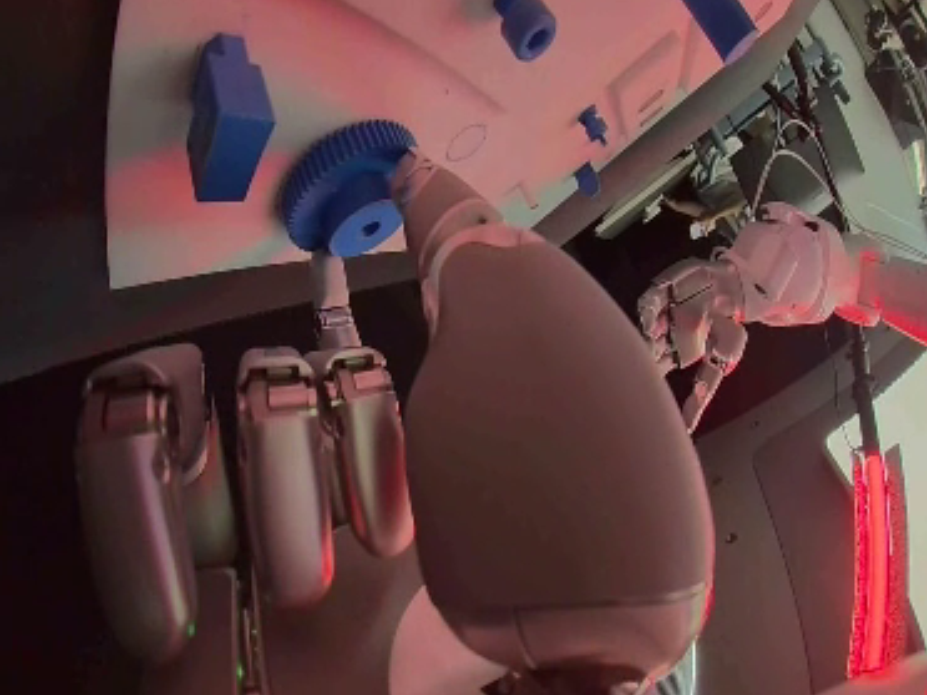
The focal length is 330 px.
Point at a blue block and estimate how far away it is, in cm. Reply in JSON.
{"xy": [232, 115], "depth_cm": 5.4}
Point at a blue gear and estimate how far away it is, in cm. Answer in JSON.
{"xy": [337, 198], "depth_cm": 11.9}
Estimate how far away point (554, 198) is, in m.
0.329
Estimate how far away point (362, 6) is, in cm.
6.4
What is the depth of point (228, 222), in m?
0.117
